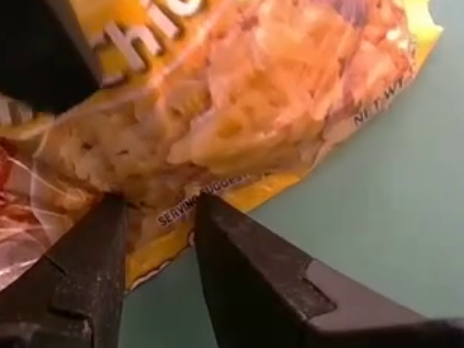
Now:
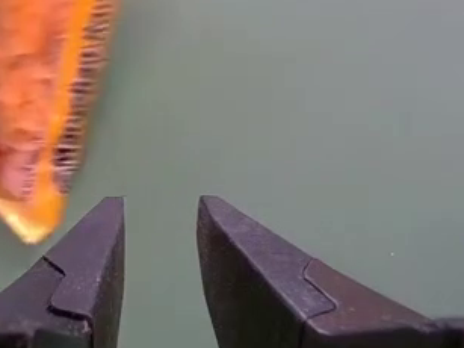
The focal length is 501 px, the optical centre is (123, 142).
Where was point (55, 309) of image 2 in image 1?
on the gripper
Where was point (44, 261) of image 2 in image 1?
on the gripper
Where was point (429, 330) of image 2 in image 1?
on the gripper
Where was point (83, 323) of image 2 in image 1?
on the gripper
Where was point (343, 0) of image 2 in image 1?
out of view
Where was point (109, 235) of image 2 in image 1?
on the gripper
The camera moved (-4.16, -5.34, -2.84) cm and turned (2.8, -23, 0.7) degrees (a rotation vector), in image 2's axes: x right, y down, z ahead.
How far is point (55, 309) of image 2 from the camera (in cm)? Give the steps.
In image 1: it moves with the camera, so can't triangulate
Depth ≈ 6.3 cm
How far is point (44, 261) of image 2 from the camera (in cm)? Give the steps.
In image 1: it moves with the camera, so can't triangulate
Depth ≈ 7.7 cm
